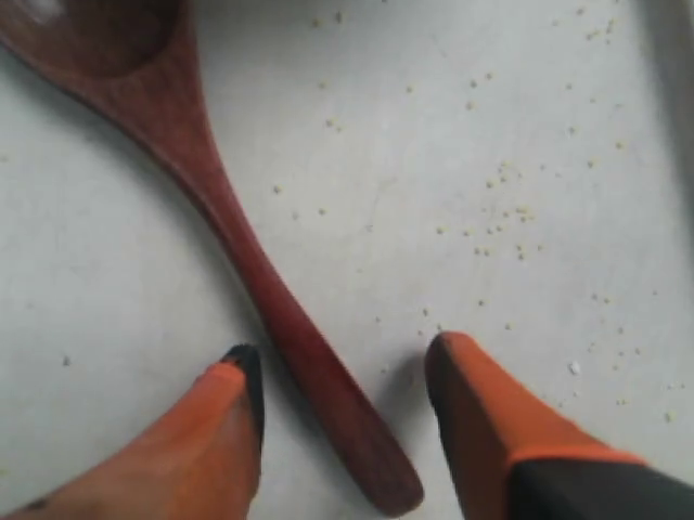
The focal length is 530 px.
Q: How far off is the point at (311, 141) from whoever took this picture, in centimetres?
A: 12 cm
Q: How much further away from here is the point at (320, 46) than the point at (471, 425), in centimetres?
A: 3 cm
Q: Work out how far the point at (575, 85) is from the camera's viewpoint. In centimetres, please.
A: 14 cm
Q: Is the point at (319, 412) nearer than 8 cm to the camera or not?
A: nope
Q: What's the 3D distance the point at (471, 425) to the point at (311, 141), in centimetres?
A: 7 cm
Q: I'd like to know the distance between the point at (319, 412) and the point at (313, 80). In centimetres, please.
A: 8 cm
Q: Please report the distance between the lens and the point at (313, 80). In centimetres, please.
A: 12 cm
